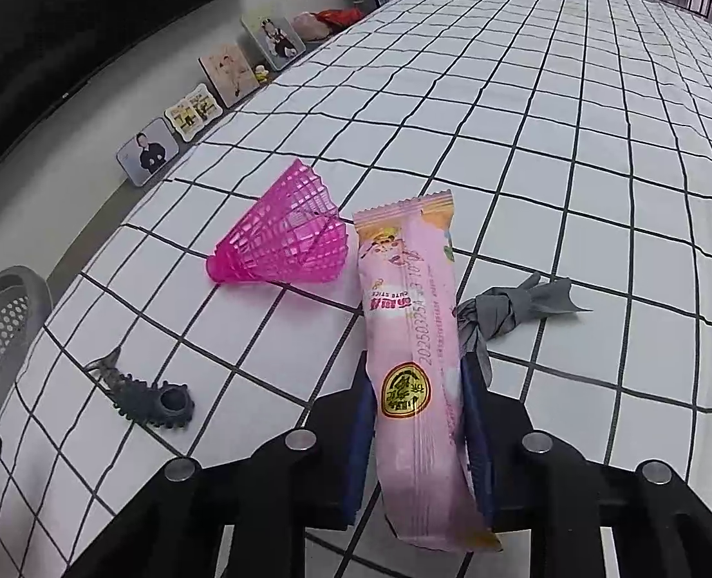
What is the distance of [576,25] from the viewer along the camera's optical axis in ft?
1.10

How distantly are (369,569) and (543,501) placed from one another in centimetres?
7.7

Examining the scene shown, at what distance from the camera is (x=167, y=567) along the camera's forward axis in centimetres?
4.7

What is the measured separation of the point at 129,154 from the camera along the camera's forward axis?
0.86m

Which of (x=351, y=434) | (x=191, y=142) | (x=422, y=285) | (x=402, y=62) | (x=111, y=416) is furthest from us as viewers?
(x=191, y=142)

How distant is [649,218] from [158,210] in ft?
0.95

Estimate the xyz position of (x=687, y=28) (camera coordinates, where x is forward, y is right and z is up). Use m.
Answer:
(0.346, 0.496, 0.413)

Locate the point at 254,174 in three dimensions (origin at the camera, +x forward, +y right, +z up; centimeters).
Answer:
(23.4, -6.5, 7.0)

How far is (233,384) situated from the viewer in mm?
154

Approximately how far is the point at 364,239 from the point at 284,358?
59 millimetres

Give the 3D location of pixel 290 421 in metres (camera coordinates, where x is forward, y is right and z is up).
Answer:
(0.141, -0.026, -0.049)

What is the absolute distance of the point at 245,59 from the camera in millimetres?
1068

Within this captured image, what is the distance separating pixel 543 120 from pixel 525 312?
0.15m

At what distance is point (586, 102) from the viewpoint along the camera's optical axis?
0.23 metres

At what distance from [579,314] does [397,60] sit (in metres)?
0.27

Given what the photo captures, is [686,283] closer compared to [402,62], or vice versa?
[686,283]

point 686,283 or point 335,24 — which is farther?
point 335,24

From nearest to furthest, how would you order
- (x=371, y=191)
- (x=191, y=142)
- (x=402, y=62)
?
(x=371, y=191) → (x=402, y=62) → (x=191, y=142)

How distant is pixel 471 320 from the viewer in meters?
0.14

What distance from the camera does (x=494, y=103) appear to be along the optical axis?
24.1 centimetres

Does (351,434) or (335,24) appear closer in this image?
(351,434)

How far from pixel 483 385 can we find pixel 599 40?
428 mm

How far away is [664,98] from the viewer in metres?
0.23
